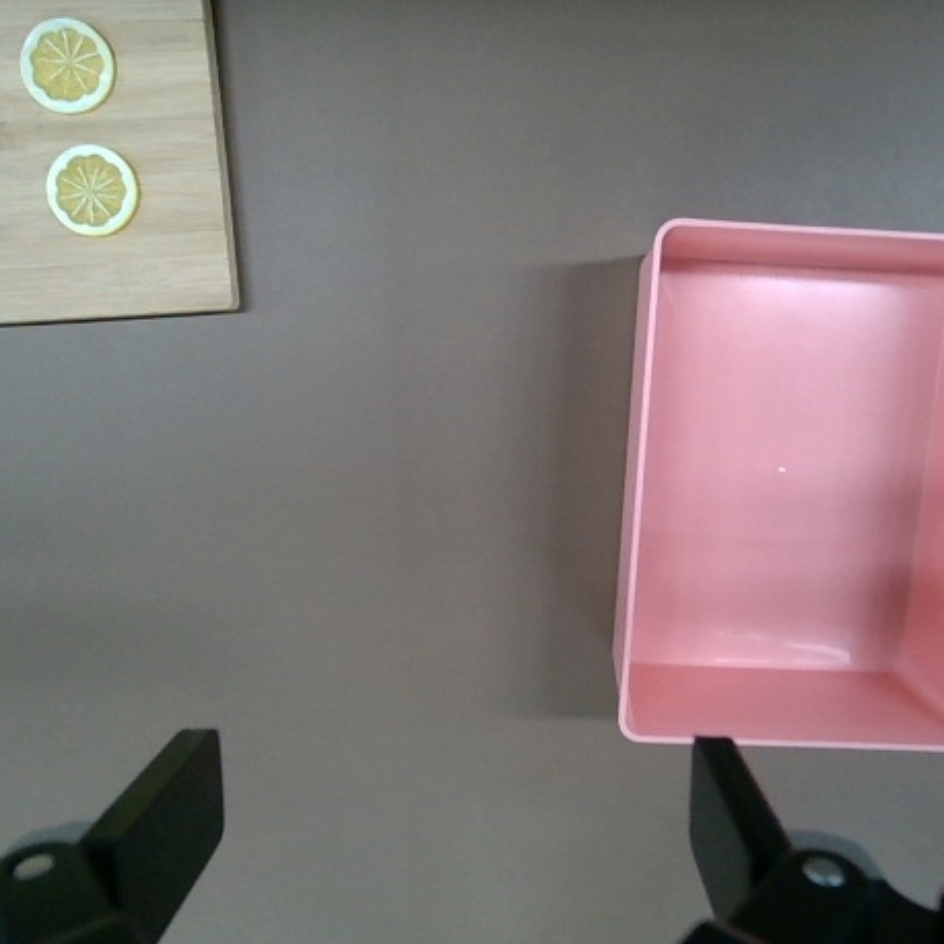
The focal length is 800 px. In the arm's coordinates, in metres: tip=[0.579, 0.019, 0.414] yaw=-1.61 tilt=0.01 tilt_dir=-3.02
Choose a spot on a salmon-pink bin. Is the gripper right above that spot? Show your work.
Salmon-pink bin: pixel (639, 481)
Spot straight below the gripper: (494, 469)
Error right in the picture ≈ 0.088 m
Error up in the picture ≈ 0.005 m
Picture right, in the arm's axes = (cos(yaw), sin(yaw)) = (cos(-1.61), sin(-1.61)) = (-0.039, -0.999)
Picture up, in the arm's axes = (-sin(yaw), cos(yaw)) = (0.999, -0.039)
Move = error right * picture right + error up * picture up = 0.088 * (-0.039, -0.999) + 0.005 * (0.999, -0.039) = (0.002, -0.088) m
Goal = tip + move = (0.579, 0.019) + (0.002, -0.088) = (0.581, -0.069) m
Length of the move = sqrt(0.002^2 + (-0.088)^2) = 0.088 m
Lined up (within 0.02 m)? 0.088 >= 0.02, so no
